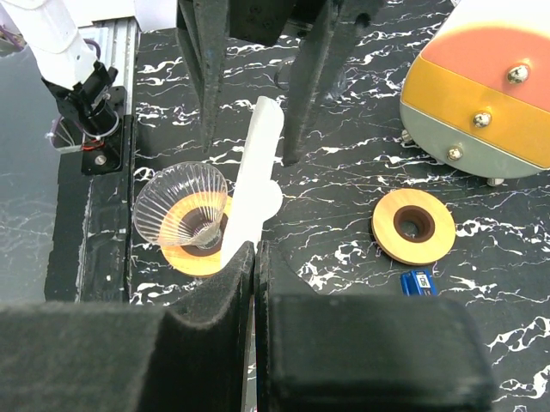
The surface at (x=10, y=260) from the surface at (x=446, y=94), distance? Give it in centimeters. It's about 68.9 centimeters.
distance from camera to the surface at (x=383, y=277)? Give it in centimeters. Around 49.1 centimeters.
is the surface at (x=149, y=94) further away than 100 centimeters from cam nope
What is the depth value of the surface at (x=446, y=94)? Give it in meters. 0.453 meters or so.
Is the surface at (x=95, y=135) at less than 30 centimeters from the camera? nope
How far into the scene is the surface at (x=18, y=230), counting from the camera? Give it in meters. Estimated at 0.544 meters.
